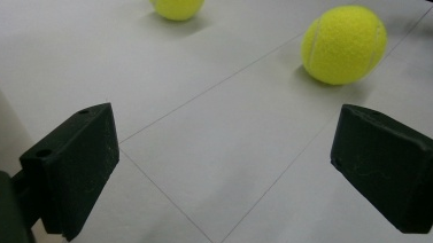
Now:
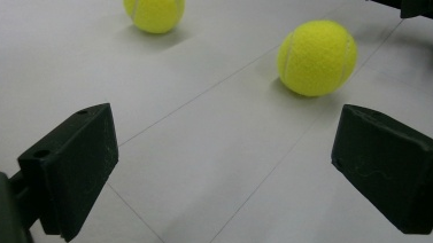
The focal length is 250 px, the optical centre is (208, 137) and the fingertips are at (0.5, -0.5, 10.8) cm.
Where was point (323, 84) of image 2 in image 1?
[350, 71]
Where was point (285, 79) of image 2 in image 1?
[309, 67]
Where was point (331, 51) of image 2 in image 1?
[360, 36]
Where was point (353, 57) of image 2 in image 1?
[382, 43]
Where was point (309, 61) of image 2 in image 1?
[336, 46]
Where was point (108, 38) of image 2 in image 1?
[128, 25]
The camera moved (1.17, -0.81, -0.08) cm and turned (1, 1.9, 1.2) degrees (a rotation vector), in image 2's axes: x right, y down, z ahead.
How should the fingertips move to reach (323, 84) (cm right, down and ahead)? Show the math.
Match in image 1: (350, 71)
Lens distortion: small
Corrected for the turn = (350, 71) rotated by (-1, -1.9, -1.2) degrees = (337, 74)
Shift in x = 337 - 323 = 14 px
Pixels from centre = 337 - 208 = 129 px
Depth = (focal length * move right - pixels from centre * move ahead) / shift = (250 * 1.17 - 129 * (-0.08)) / 14 = (292.5 - (-10.32)) / 14 = 302.82 / 14 = 21.6 cm
Right of the camera = (x - centre x) * depth / focal length = (323 - 208) * 21.6 / 250 = 9.9 cm
Down from the camera = (y - centre y) * depth / focal length = (84 - 137) * 21.6 / 250 = -4.6 cm
Offset = (right, down, depth) - fingertips = (9.9, -4.6, 21.6) - (0.5, -0.5, 10.8) = (9.4, -4.1, 10.8) cm
Would closing now pinch that exact spot? no
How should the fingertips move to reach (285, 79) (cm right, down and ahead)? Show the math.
Match in image 1: (309, 67)
Lens distortion: small
Corrected for the turn = (309, 67) rotated by (-1, -1.9, -1.2) degrees = (298, 71)
Shift in x = 298 - 285 = 13 px
Pixels from centre = 298 - 208 = 90 px
Depth = (focal length * move right - pixels from centre * move ahead) / shift = (250 * 1.17 - 90 * (-0.08)) / 13 = (292.5 - (-7.2)) / 13 = 299.7 / 13 = 23.1 cm
Right of the camera = (x - centre x) * depth / focal length = (285 - 208) * 23.1 / 250 = 7.1 cm
Down from the camera = (y - centre y) * depth / focal length = (79 - 137) * 23.1 / 250 = -5.4 cm
Offset = (right, down, depth) - fingertips = (7.1, -5.4, 23.1) - (0.5, -0.5, 10.8) = (6.6, -4.9, 12.3) cm
Would closing now pinch that exact spot? no
